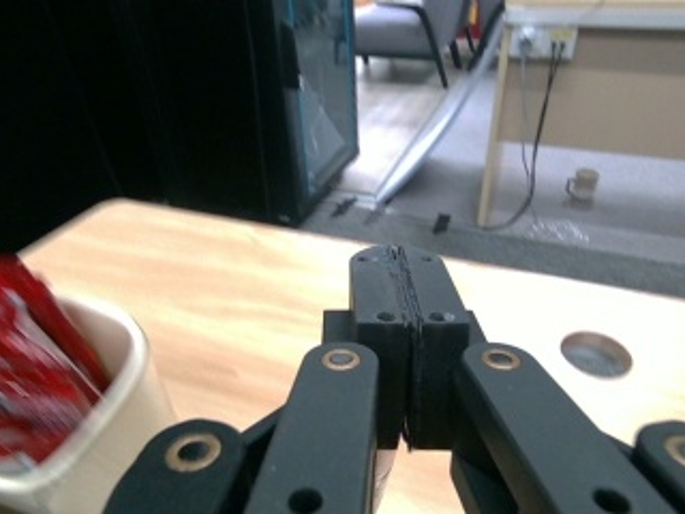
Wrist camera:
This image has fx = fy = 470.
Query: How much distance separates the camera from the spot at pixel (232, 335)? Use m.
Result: 0.4 meters.
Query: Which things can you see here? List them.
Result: A black gripper, a wooden table, a cream container with shiny red items, a dark cabinet, a chair, a desk, cables and a cup on the floor.
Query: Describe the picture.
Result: A closed black robot gripper reaches over a light wooden table beside a container of red items, with a room and furniture blurred in the background.
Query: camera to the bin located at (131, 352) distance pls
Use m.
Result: 0.2 meters.
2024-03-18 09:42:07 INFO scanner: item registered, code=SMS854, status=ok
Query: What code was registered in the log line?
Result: SMS854
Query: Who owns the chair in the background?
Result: The photo can't tell that.
